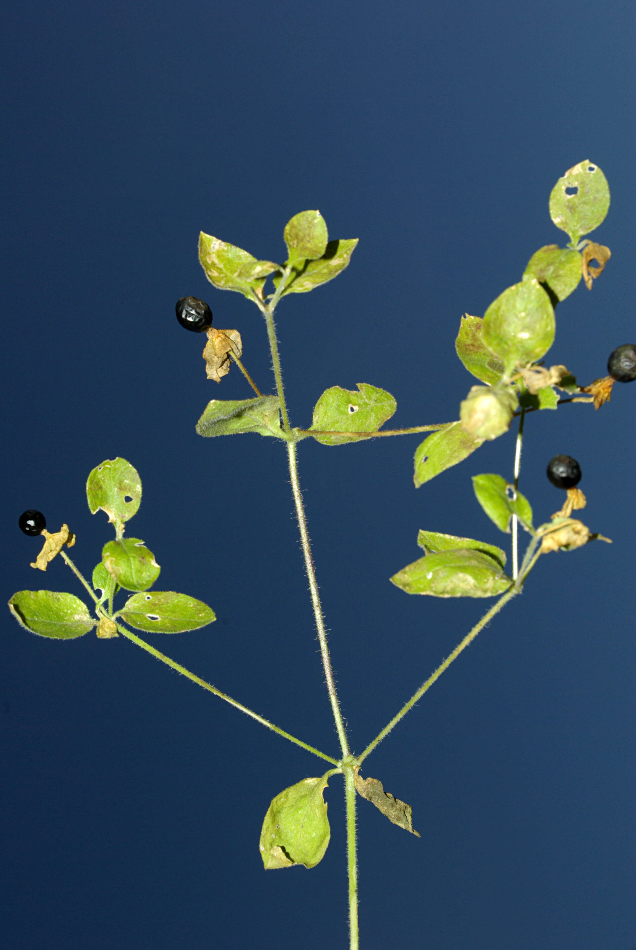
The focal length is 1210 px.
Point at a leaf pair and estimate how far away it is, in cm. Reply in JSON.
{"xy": [299, 262], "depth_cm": 25.3}
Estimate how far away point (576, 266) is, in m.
0.245
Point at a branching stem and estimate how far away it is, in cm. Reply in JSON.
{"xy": [219, 693], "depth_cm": 26.5}
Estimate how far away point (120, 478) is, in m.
0.274
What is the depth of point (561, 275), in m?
0.245
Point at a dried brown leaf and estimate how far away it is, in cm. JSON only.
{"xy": [385, 802], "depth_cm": 26.0}
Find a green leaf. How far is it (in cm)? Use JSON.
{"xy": [454, 575], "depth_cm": 23.3}
